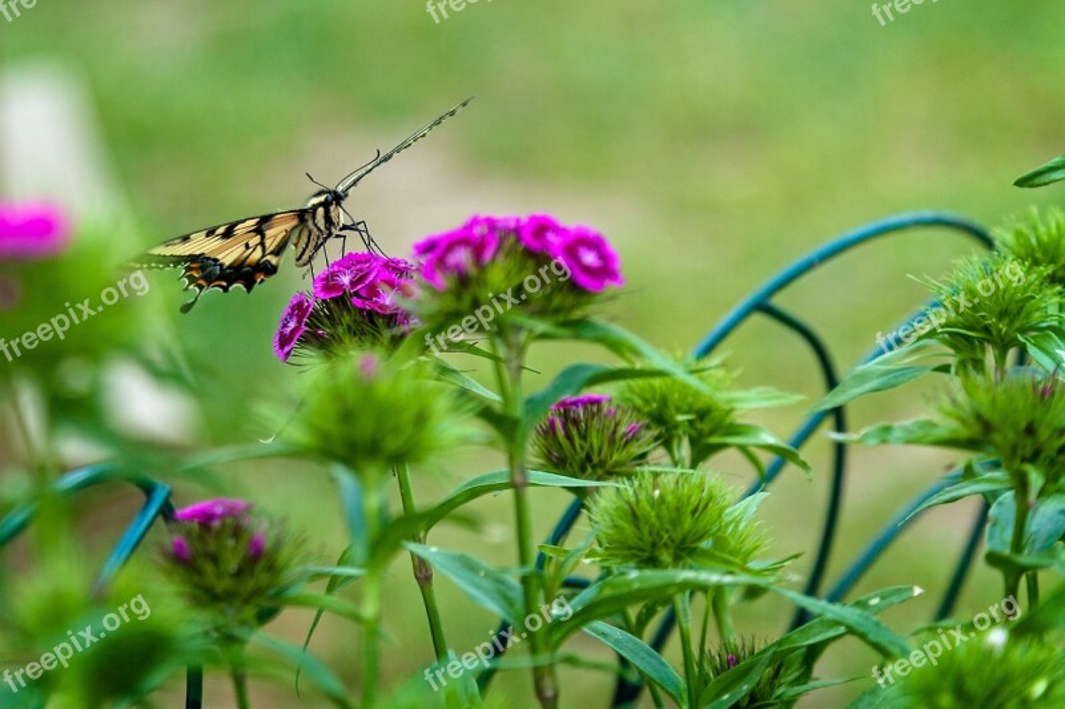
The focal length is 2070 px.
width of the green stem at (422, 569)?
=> About 0.5 cm
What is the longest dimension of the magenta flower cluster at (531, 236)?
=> About 4.6 cm
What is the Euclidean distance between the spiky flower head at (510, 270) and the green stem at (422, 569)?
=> About 11.4 cm
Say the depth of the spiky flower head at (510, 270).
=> About 46.5 cm
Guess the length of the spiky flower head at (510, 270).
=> About 4.4 cm
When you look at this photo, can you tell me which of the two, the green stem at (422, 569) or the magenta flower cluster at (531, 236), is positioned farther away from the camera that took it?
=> The green stem
